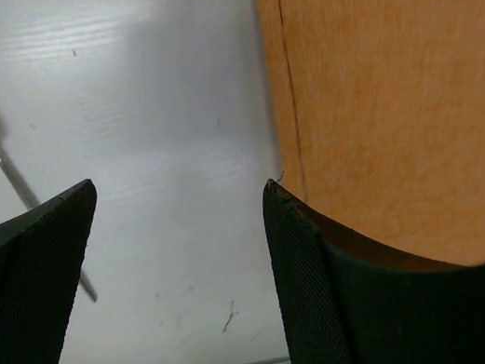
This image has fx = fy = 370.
Where's the cloth at (377, 75) relative to the claw, left or right?
Answer:
Right.
Along the approach vector, what's the offset from the TCP to the cloth at (377, 75) in centimeters? No need to be exact.
Answer:
12 centimeters.
